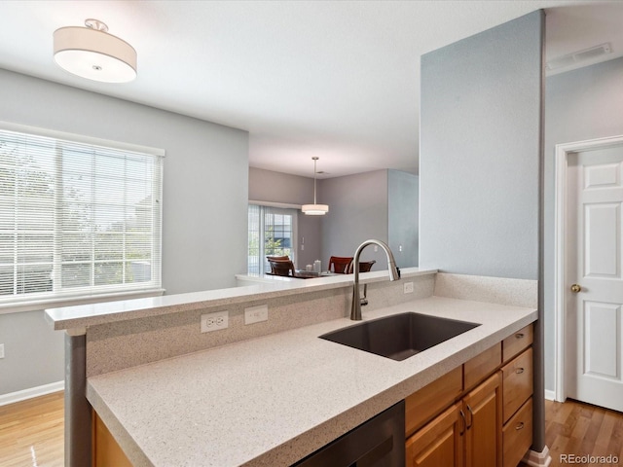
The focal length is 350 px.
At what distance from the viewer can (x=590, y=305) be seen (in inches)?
106

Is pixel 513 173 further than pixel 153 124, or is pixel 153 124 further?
pixel 153 124

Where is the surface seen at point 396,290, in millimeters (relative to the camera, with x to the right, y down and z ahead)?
(508, 340, 2098)

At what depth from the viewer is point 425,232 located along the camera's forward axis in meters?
2.56

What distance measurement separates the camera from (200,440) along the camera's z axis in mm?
736

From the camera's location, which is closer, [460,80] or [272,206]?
[460,80]

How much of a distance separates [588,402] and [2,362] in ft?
15.0

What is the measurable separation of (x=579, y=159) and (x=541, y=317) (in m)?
1.49

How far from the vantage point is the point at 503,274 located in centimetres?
216

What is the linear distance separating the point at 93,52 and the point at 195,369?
6.15 ft

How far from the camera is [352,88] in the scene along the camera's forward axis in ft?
10.5

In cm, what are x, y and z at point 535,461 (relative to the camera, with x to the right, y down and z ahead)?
(128, 131, 201)

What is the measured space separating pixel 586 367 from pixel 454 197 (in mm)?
1739

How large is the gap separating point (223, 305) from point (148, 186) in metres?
2.74

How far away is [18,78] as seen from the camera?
283 cm

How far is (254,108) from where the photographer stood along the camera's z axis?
3.67 metres

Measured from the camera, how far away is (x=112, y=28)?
7.27ft

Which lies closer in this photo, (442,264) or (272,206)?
(442,264)

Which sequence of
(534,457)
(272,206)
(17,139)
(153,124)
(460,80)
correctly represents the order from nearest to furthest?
(534,457), (460,80), (17,139), (153,124), (272,206)

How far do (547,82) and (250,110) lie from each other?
2.71 metres

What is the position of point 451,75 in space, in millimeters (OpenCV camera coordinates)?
(976, -1105, 2455)

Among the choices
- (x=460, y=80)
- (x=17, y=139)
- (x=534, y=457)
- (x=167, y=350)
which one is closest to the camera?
(x=167, y=350)

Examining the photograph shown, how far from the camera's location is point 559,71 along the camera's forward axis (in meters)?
2.75
